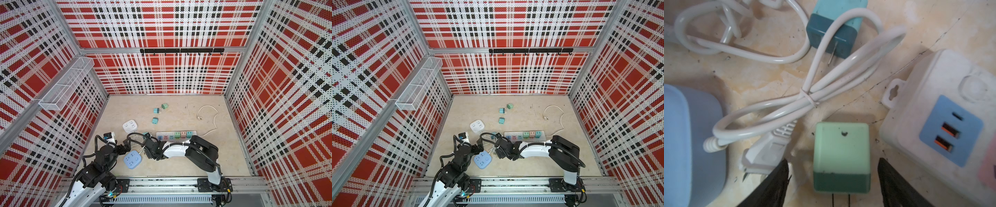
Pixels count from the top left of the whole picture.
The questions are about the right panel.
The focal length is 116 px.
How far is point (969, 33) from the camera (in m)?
0.12
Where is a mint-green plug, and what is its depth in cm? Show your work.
Location: (841, 154)
Opposite edges: (813, 157), (870, 157)
Size in the image = 870 − 813 = 57 px
True size ≈ 4.0 cm
Depth = focal length × true size / size in the image = 116 × 4.0 / 57 = 8.1 cm
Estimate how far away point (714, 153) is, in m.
0.09
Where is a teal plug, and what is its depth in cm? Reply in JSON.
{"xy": [851, 36], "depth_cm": 9.0}
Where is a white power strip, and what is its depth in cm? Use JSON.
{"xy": [933, 110], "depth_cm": 7.9}
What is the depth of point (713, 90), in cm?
11.4
